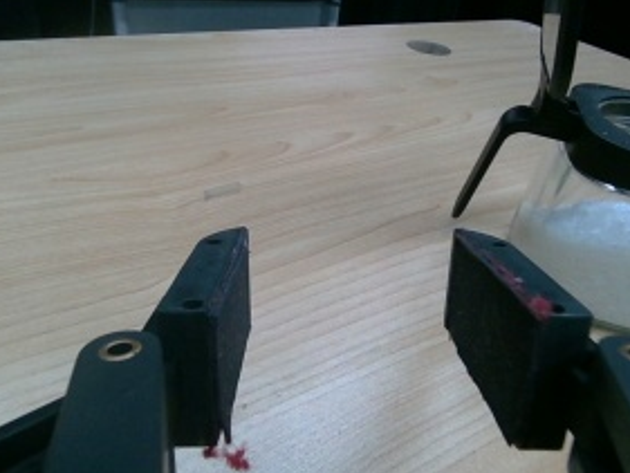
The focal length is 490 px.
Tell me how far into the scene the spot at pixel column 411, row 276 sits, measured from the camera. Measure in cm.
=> Approx. 22.8 cm.
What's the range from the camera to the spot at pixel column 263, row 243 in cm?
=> Approx. 23.4 cm.
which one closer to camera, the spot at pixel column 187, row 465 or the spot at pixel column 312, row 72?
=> The spot at pixel column 187, row 465.
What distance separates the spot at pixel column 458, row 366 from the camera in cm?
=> Approx. 19.0 cm.
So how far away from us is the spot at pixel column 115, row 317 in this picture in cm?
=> Approx. 18.8 cm.
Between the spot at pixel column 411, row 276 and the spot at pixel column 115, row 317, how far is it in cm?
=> Approx. 13.0 cm.
